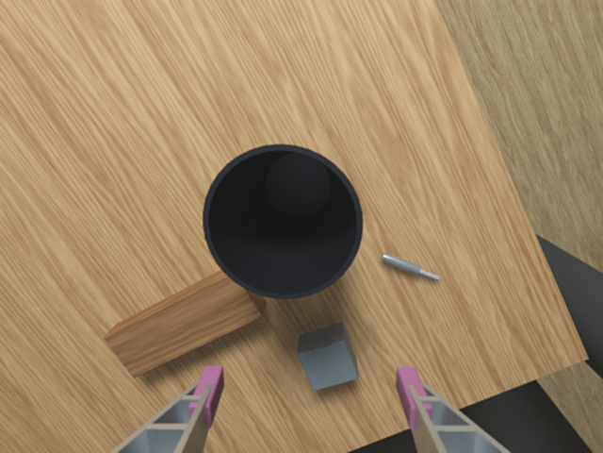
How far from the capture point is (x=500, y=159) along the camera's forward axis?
0.287 metres

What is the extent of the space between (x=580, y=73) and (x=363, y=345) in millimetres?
1098

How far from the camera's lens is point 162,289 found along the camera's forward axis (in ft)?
1.099

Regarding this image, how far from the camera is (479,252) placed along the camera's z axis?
1.010 feet

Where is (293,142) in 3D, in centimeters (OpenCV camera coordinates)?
(-0.6, -6.4, 29.2)

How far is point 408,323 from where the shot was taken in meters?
0.329

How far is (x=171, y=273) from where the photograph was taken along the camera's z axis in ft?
1.083

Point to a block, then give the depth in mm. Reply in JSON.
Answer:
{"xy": [327, 357], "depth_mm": 310}

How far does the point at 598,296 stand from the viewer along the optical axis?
0.408 metres

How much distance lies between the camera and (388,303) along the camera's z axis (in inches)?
12.81

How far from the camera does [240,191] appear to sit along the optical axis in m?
0.239

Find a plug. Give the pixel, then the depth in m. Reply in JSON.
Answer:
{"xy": [406, 265], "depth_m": 0.306}

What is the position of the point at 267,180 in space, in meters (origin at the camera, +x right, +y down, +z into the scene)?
(-0.026, -0.035, 0.298)

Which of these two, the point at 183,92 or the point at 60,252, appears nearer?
the point at 183,92

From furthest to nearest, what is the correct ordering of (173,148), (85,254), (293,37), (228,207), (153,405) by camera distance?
(153,405) > (85,254) > (173,148) > (293,37) > (228,207)

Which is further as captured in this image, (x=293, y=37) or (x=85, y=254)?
(x=85, y=254)

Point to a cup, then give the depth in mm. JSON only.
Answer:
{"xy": [283, 221], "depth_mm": 292}

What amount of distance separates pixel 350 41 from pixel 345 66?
0.017m

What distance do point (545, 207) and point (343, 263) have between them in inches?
45.82

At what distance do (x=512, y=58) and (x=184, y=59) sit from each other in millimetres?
1037
